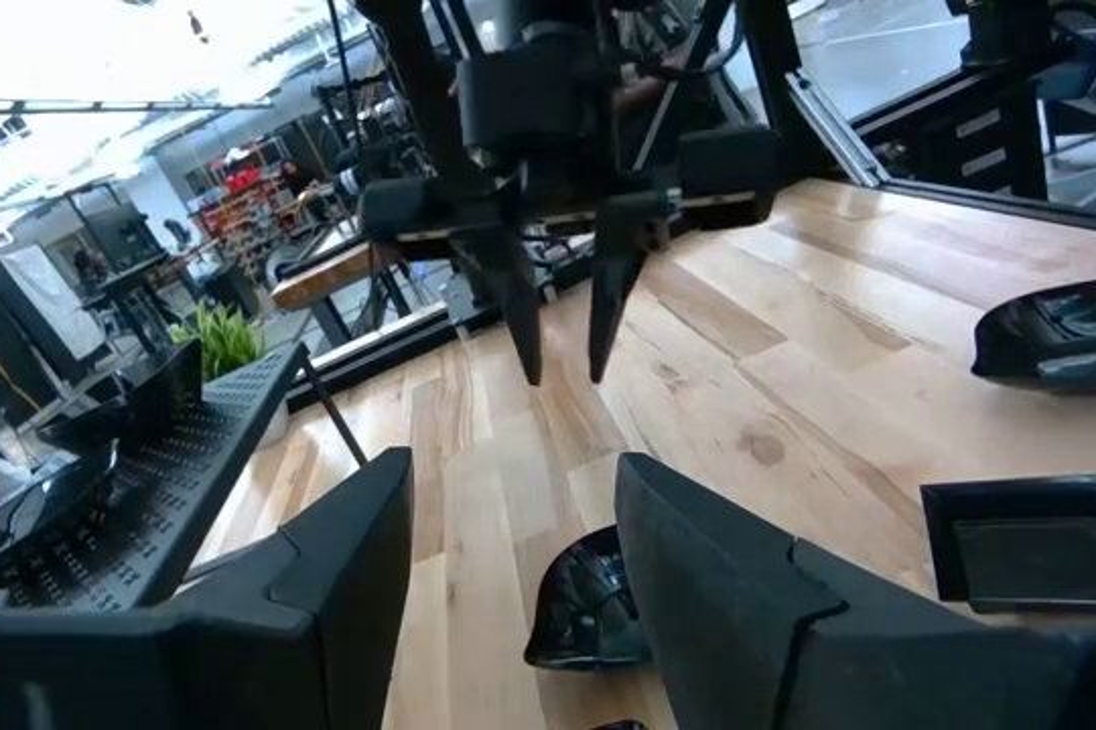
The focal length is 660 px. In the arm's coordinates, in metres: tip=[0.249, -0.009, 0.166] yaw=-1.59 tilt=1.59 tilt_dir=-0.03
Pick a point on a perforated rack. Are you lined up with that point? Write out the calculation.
Perforated rack: at (108, 566)
Where the gripper would land if lowered vertically: below the image
Error right in the image ≈ -0.212 m
Error up in the image ≈ 0.155 m
Image right, in the arm's axes = (cos(yaw), sin(yaw)) = (cos(-1.59), sin(-1.59)) = (-0.019, -1.000)
Image up, in the arm's axes = (-sin(yaw), cos(yaw)) = (1.000, -0.019)
Move = error right × image right + error up × image up = -0.212 × (-0.019, -1.000) + 0.155 × (1.000, -0.019) = (0.159, 0.209) m
New position = tip + move = (0.249, -0.009) + (0.159, 0.209) = (0.408, 0.200) m
Length of the move = √(0.159² + 0.209²) = 0.263 m
Lined up (within 0.02 m)? 0.263 ≥ 0.02, so no
